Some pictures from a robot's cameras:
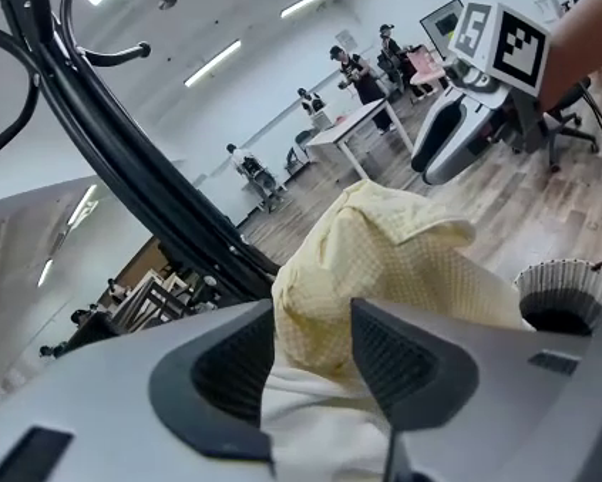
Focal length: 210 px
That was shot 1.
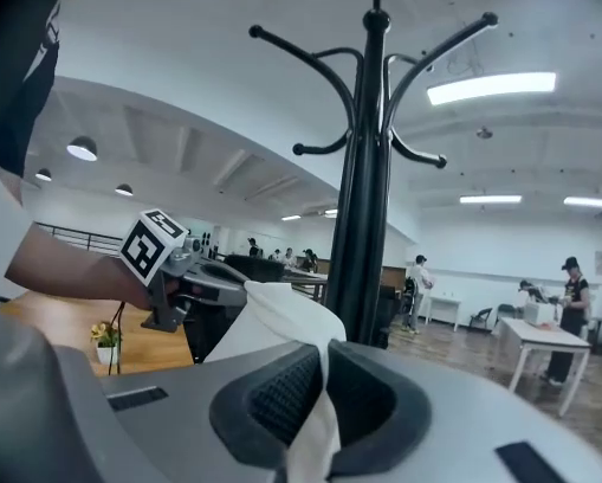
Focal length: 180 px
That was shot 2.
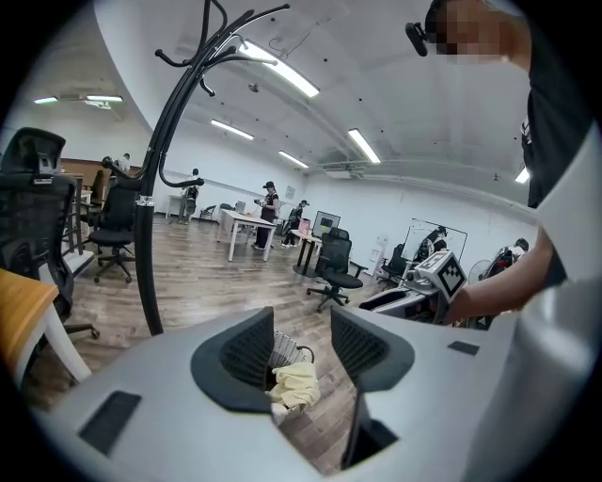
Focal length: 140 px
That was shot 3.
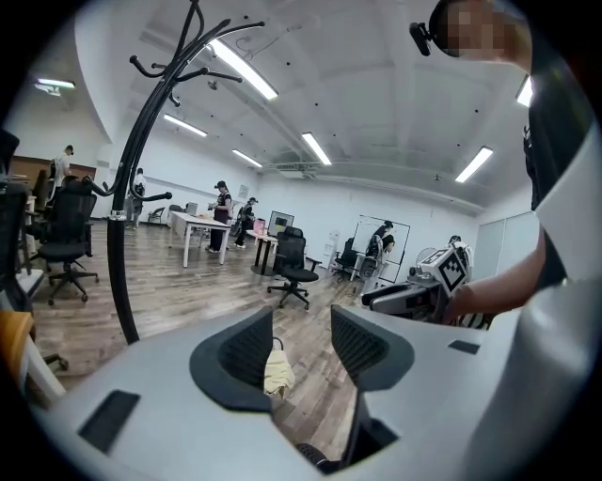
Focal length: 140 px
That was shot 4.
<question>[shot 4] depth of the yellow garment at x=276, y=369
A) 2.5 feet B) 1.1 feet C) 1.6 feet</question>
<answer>C</answer>
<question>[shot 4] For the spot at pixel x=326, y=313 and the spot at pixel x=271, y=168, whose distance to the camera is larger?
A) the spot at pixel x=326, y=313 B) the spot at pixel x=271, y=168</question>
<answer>B</answer>
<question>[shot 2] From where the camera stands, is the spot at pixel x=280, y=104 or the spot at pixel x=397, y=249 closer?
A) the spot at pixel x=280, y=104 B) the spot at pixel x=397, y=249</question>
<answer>A</answer>
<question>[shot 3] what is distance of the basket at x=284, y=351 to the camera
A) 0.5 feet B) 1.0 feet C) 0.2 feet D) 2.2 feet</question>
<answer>D</answer>
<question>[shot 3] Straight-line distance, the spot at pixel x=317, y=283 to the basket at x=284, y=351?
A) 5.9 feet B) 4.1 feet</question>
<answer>A</answer>
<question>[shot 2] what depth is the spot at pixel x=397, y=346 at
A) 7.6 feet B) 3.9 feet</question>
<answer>A</answer>
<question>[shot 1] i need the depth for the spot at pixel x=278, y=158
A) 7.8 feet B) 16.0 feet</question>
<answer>B</answer>
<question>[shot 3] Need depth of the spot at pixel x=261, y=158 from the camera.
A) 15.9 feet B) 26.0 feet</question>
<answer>A</answer>
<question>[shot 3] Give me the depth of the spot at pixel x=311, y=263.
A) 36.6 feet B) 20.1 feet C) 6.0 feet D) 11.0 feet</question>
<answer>D</answer>
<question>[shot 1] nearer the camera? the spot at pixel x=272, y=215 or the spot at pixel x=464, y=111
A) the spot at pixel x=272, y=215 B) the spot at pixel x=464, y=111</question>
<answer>B</answer>
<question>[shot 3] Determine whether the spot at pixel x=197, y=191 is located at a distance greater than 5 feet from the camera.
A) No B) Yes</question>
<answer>B</answer>
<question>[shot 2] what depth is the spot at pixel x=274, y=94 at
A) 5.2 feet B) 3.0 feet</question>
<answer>A</answer>
